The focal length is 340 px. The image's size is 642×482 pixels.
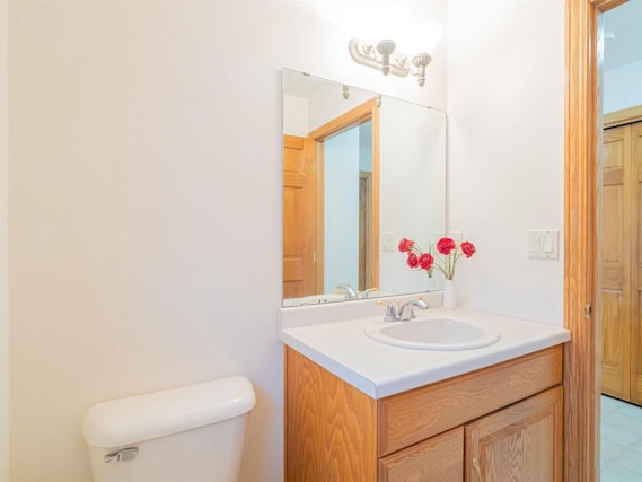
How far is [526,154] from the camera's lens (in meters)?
1.32

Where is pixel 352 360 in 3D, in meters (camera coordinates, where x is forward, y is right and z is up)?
(0.91, 0.09, -0.32)

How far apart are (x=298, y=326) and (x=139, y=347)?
1.66 feet

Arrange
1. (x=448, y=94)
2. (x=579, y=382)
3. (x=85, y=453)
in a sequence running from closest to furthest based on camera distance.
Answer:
1. (x=85, y=453)
2. (x=579, y=382)
3. (x=448, y=94)

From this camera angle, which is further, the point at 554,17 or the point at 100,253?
the point at 554,17

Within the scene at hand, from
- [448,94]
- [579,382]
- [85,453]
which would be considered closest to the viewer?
[85,453]

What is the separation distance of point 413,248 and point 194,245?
37.9 inches

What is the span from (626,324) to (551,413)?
1.69m

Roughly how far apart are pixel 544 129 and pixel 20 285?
5.71ft

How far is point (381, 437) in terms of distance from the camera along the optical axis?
2.61 ft

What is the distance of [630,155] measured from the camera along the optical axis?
220cm

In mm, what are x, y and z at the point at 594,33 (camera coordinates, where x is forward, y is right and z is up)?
(1158, 945, 718)

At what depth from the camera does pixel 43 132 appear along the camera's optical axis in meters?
0.93

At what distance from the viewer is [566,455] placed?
3.89 ft

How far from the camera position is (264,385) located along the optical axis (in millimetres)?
1220

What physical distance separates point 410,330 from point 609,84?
102 inches

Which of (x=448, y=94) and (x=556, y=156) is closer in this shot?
(x=556, y=156)

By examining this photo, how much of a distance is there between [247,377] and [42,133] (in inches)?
36.7

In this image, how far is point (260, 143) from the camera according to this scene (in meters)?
1.21

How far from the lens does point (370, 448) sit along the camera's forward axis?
81 centimetres

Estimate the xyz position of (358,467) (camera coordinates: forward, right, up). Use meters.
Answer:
(0.85, 0.09, -0.57)

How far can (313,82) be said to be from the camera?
1.31 m

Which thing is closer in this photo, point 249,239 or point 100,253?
point 100,253
